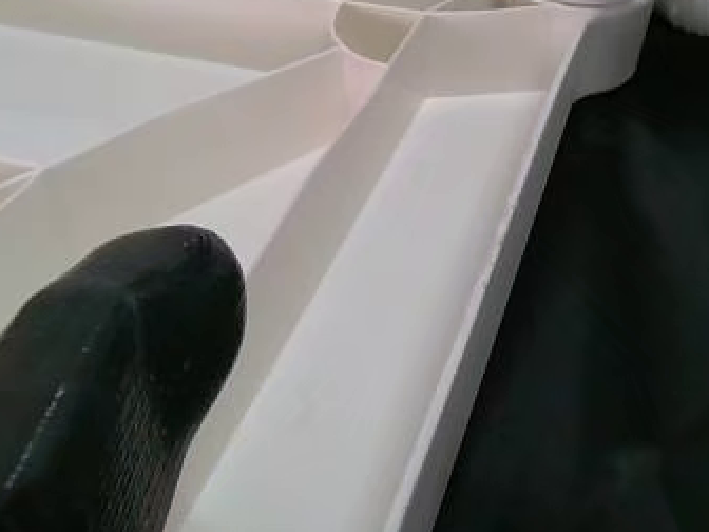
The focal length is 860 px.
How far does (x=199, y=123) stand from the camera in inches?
9.52

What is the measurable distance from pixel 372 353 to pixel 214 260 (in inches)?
4.39

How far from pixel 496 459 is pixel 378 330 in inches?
1.58

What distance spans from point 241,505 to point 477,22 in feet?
0.559

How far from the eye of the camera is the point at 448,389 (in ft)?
0.565

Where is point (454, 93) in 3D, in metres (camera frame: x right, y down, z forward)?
(0.033, -0.056, 0.276)

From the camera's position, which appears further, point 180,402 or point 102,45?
point 102,45

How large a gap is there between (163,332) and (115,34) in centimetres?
26.4

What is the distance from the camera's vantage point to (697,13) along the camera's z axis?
1.016 ft

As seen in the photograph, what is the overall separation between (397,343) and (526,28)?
0.411ft

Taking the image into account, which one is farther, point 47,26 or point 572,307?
point 47,26

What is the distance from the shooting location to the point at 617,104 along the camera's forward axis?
29.1 cm

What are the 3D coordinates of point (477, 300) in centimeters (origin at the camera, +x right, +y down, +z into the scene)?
(2.7, 0.8, 18.9)

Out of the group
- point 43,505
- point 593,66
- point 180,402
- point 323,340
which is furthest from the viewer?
point 593,66

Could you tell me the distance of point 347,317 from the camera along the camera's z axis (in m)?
0.210

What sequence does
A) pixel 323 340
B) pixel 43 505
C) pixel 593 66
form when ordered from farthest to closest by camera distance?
pixel 593 66 > pixel 323 340 > pixel 43 505

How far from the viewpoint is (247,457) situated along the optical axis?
0.186 metres

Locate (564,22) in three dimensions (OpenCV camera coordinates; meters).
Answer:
(0.068, -0.078, 0.267)

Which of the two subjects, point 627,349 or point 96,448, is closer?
point 96,448

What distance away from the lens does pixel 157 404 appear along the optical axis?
0.262ft

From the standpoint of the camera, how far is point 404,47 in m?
0.264

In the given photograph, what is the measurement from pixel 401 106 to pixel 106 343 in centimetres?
20.4

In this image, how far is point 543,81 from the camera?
0.275 meters
